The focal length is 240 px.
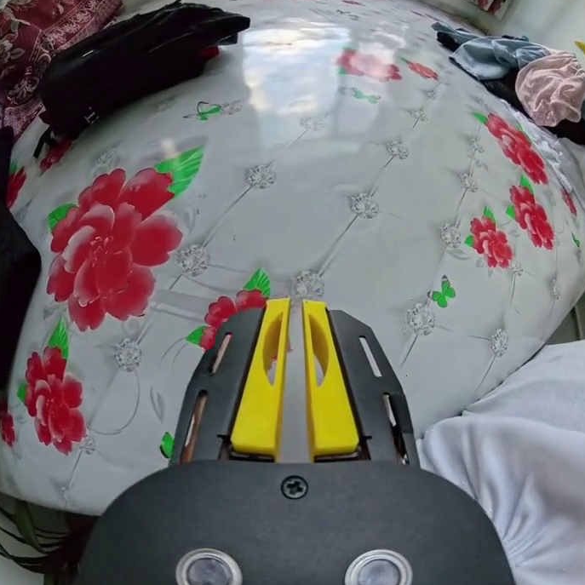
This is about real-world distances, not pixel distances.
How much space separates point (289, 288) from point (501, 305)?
265 mm

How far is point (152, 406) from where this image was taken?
18.8cm

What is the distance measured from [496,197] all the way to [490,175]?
4.5 cm

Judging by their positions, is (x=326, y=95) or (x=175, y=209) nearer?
(x=175, y=209)

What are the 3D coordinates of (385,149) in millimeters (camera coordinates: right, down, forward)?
(121, -191, 271)

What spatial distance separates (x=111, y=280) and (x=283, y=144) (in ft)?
0.820

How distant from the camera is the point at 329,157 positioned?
260 mm

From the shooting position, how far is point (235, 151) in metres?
0.254

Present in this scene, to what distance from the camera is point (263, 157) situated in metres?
0.254

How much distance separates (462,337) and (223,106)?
0.427 m

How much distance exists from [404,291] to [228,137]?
27.5 centimetres

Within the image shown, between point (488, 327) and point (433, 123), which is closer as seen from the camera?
point (488, 327)

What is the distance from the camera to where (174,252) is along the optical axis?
223mm

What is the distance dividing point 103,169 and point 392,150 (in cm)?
39.2

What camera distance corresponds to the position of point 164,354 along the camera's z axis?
0.659 ft

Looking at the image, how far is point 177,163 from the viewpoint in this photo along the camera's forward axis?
24.6 centimetres

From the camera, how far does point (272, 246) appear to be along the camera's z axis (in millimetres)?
230

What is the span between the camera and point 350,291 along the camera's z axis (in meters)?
0.224

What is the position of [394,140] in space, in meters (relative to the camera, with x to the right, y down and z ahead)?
(0.140, -0.212, 0.277)

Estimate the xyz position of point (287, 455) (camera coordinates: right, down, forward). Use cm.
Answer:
(-0.5, 14.4, 18.2)

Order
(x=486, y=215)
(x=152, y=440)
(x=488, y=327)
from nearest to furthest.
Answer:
(x=152, y=440) → (x=488, y=327) → (x=486, y=215)

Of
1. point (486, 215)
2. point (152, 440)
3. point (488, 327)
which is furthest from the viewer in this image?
point (486, 215)

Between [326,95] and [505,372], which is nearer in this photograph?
[505,372]
